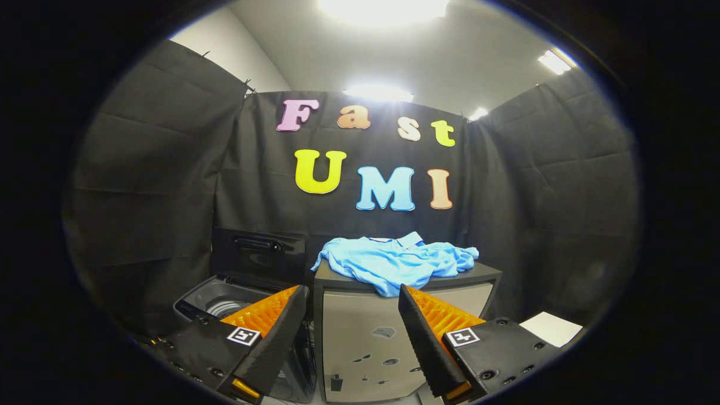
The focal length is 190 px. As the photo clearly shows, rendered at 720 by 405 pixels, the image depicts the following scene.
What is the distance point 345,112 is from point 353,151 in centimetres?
37.1

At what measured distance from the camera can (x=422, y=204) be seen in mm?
1183

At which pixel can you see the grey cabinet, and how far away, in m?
(375, 341), 0.266 m

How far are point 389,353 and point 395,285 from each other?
0.623 feet

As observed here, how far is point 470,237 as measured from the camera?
1.167 m

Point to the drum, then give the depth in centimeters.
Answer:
(225, 303), 49.6 centimeters

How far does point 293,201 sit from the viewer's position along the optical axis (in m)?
1.136

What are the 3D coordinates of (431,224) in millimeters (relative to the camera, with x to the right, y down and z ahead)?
(457, 156, 1170)

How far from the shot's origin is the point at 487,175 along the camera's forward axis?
111.4cm

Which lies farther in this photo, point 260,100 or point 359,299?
point 260,100

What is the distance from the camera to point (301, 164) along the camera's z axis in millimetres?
1178

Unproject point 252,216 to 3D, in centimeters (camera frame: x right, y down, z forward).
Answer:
(-65.1, 9.0, 104.3)

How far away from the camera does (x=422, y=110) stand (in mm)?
1334

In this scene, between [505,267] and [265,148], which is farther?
[265,148]

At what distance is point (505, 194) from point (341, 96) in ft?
4.516

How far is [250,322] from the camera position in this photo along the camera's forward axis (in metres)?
0.075

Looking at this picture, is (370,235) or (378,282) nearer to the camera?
(378,282)

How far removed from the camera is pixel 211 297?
0.461 meters

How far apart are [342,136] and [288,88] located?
1.915m

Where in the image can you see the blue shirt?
(397, 262)
